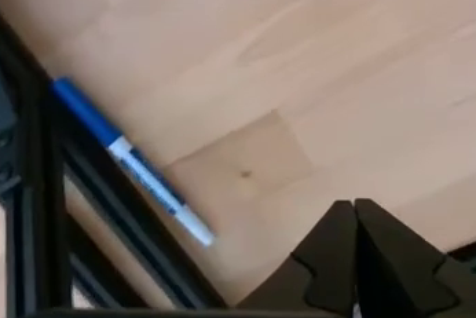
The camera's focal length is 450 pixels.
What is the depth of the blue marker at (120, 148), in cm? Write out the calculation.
Physical size ≈ 13.5 cm
Opposite edges: (55, 80), (211, 241)
Apparent size = √((211 − 55)² + (241 − 80)²) = 224 px
Depth = focal length × physical size / apparent size = 450 × 13.5 / 224 = 27.1 cm
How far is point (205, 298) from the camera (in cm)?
30.2
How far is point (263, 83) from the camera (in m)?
0.254
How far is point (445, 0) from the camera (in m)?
0.227
